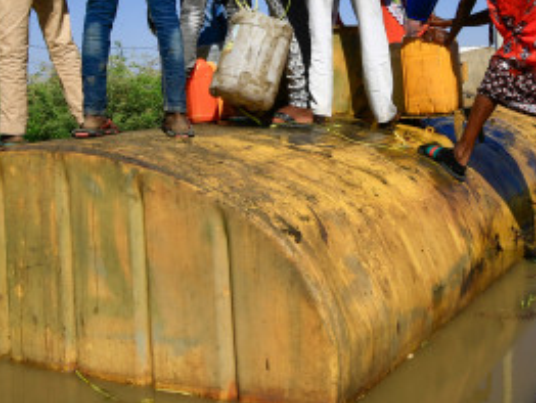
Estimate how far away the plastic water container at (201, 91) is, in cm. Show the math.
Opposite edges: (203, 59), (204, 123)
Physical size ≈ 38.9 cm
Size in the image = √((204 − 203)² + (123 − 59)²) = 64 px
Focal length ≈ 790 px
Depth = focal length × physical size ÷ size in the image = 790 × 38.9 ÷ 64 = 480.2 cm
